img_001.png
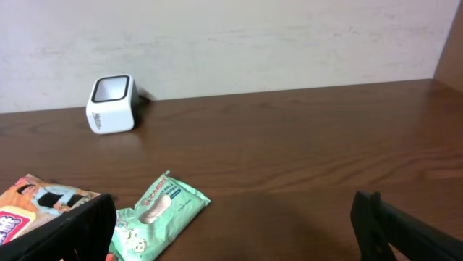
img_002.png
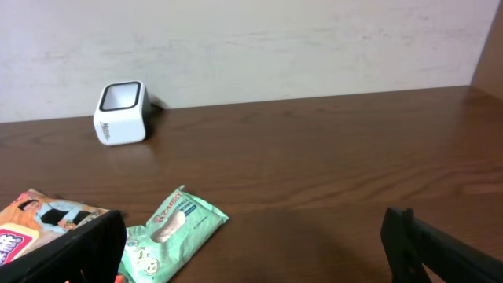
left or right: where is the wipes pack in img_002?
left

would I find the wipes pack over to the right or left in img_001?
left

